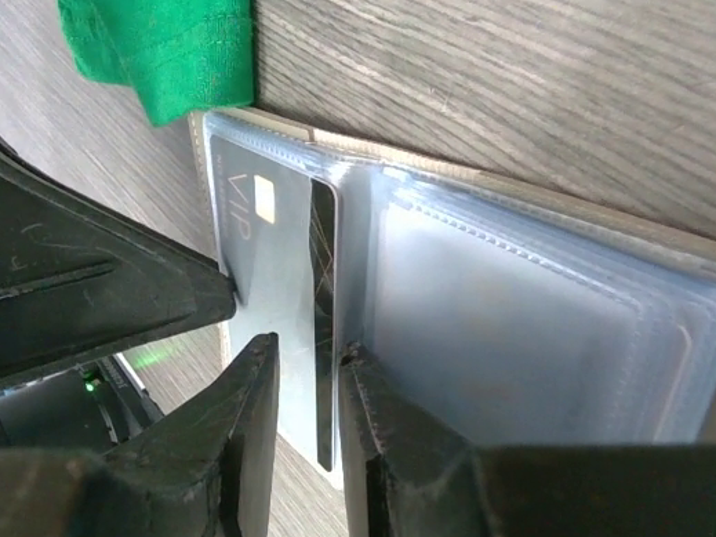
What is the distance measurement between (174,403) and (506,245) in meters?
0.230

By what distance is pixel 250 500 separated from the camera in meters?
0.089

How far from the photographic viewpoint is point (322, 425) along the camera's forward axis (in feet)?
0.534

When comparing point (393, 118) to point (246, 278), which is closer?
point (393, 118)

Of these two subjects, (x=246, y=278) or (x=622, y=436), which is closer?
(x=622, y=436)

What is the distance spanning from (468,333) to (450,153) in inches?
1.37

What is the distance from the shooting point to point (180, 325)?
0.548ft

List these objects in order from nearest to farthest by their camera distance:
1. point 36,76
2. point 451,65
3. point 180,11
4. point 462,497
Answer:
point 462,497 < point 451,65 < point 180,11 < point 36,76

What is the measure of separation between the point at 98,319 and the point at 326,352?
0.213 feet

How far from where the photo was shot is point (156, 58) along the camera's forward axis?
16.4 centimetres

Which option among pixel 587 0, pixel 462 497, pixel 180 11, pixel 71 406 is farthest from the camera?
pixel 71 406

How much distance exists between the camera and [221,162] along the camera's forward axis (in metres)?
0.165

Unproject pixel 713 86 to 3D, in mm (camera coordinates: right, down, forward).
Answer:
(47, -24, 82)

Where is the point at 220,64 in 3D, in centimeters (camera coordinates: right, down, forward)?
(-3.5, -5.1, 14.7)

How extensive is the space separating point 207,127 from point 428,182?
79 mm

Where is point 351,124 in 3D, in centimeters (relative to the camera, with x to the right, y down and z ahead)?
(-0.2, -3.2, 13.5)

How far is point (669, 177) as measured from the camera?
0.089 meters

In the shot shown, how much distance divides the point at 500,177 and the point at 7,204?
0.124 meters

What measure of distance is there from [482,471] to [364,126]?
4.16 inches

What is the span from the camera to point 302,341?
0.510 feet

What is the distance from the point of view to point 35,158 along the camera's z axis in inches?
13.38

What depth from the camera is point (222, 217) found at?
0.171m

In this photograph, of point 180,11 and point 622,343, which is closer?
point 622,343
